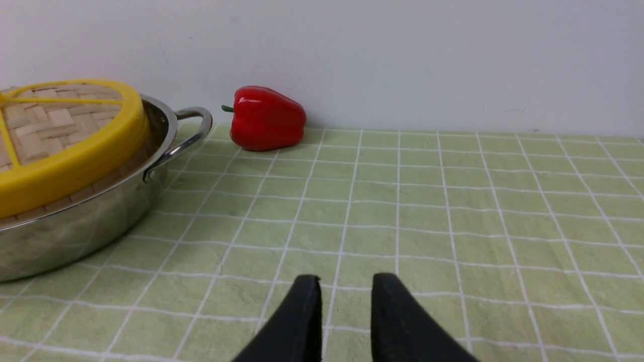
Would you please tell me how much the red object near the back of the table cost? I'm sorry, but the photo doesn't show what the red object cost.
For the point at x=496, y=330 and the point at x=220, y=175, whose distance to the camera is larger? The point at x=220, y=175
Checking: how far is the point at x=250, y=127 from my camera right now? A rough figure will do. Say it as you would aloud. Fifty-one centimetres
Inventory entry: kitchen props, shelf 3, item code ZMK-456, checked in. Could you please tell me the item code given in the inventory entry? ZMK-456
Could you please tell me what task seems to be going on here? Possibly picking up an object from a table
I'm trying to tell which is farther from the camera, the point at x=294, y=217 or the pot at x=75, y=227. The point at x=294, y=217
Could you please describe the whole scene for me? A pale green surface with a grid of light lines stretches back to a plain, light-coloured wall. On the left is a metal pot with a looped handle, holding a round item with a yellow rim and a brown, woven-looking middle, and a red object shaped like a bell pepper sits near the back. Dark gripper fingers reach in from the bottom edge.
